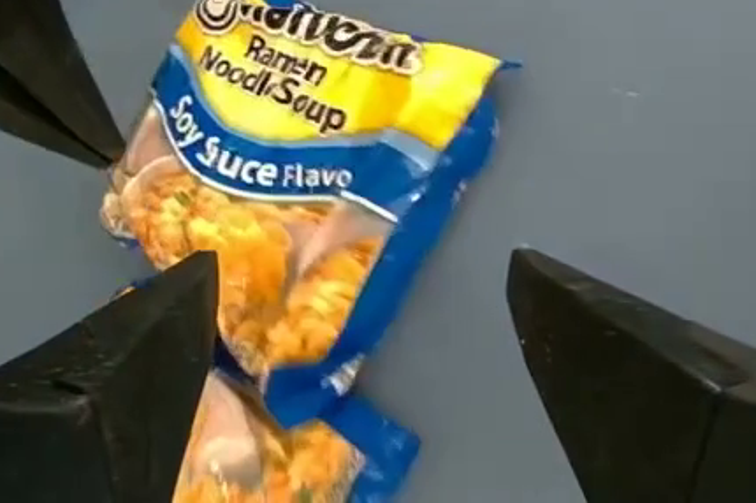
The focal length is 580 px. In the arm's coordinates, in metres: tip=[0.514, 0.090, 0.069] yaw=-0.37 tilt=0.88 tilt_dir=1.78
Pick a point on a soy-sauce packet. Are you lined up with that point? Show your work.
Soy-sauce packet: pixel (299, 204)
Going straight down, the gripper lands at: (486, 311)
Offset right in the picture ≈ -0.037 m
Offset up in the picture ≈ 0.027 m
Picture right, in the arm's axes = (cos(yaw), sin(yaw)) = (cos(-0.37), sin(-0.37)) = (0.932, -0.362)
Picture up, in the arm's axes = (-sin(yaw), cos(yaw)) = (0.362, 0.932)
Move = offset right × picture right + offset up × picture up = -0.037 × (0.932, -0.362) + 0.027 × (0.362, 0.932) = (-0.025, 0.039) m
Goal = tip + move = (0.514, 0.090) + (-0.025, 0.039) = (0.489, 0.129) m
Length of the move = √((-0.025)² + 0.039²) = 0.046 m
Lined up (within 0.02 m)? 0.046 ≥ 0.02, so no
